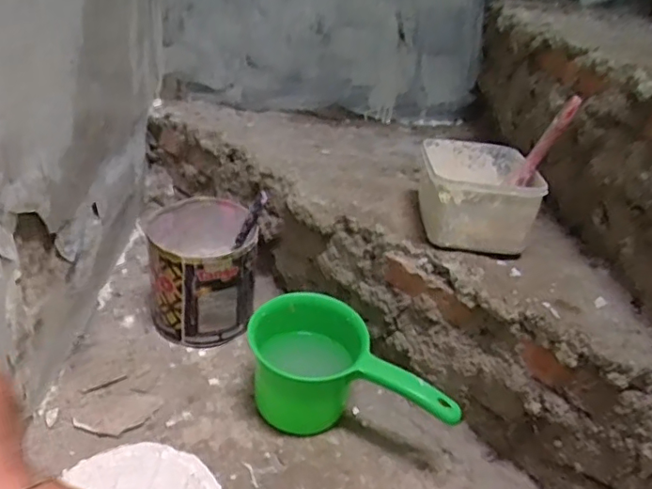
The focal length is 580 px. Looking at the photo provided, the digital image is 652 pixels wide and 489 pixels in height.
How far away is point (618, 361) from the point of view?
1.758ft

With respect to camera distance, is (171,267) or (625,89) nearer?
(625,89)

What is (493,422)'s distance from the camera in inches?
25.68

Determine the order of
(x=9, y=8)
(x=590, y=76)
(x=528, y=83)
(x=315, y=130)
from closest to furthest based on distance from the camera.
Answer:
(x=9, y=8)
(x=590, y=76)
(x=528, y=83)
(x=315, y=130)

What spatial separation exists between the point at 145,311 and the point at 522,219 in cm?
53.3

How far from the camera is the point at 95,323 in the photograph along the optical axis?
811mm

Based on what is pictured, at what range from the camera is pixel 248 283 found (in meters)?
0.786

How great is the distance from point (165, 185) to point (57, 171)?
0.373 metres

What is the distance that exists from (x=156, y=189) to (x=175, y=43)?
25.3 centimetres

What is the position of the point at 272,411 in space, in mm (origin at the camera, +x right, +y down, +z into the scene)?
(-62, 195, 679)

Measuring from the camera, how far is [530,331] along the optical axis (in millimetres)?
589

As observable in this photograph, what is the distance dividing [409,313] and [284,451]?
21.7 centimetres

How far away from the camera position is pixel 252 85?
3.434ft

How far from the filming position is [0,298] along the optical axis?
1.776 ft

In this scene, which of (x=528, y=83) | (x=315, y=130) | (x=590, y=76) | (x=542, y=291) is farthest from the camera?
(x=315, y=130)

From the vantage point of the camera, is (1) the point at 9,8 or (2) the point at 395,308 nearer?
(1) the point at 9,8

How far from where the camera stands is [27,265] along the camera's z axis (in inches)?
24.38

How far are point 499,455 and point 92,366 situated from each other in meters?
0.505

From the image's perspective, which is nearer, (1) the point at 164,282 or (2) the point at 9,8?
(2) the point at 9,8

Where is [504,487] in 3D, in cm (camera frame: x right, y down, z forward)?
(19.6, 26.8, 63.9)

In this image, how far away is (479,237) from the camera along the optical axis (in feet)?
2.166

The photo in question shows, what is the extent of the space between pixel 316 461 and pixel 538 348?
10.86 inches

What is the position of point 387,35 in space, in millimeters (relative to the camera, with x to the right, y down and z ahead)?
(107, -363, 1005)
